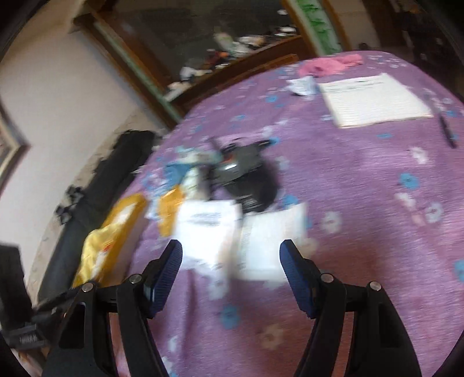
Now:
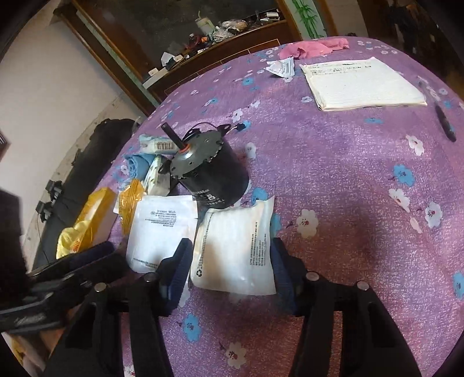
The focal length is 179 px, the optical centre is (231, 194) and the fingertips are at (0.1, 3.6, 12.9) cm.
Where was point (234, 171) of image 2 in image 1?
[269, 181]
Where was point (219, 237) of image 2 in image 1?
[260, 235]
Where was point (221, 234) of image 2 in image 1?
[263, 232]
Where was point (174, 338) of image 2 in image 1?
[210, 328]
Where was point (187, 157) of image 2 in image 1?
[230, 167]
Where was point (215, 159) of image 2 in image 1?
[257, 169]
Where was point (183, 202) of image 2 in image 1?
[226, 205]
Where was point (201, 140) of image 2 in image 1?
[241, 153]
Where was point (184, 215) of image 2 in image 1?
[227, 217]
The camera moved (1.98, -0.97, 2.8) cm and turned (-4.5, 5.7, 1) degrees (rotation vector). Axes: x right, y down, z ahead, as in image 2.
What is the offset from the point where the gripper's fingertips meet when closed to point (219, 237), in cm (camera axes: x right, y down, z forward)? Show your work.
Same point in image 1: (260, 235)
Lens distortion: too large to triangulate
Estimated depth ≈ 14.3 cm
Right of the camera = (x − centre x) × depth / focal length = (219 − 231) × 14.3 / 179 = -1.0 cm
Down from the camera = (y − centre y) × depth / focal length = (237 − 194) × 14.3 / 179 = 3.4 cm
Offset = (right, down, depth) − fingertips = (-1.0, 3.4, 14.3) − (0.1, 3.6, 12.9) = (-1.1, -0.2, 1.4) cm
Would closing now pinch that exact spot? maybe
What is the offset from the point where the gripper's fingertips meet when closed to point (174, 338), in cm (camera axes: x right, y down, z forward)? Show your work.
Same point in image 1: (210, 328)
Lens distortion: too large to triangulate
Estimated depth ≈ 11.1 cm
Right of the camera ≈ -5.0 cm
Down from the camera ≈ 12.5 cm
Offset = (right, down, depth) − fingertips = (-5.0, 12.5, 11.1) − (0.1, 3.6, 12.9) = (-5.1, 8.9, -1.8) cm
Would closing now pinch that exact spot? no
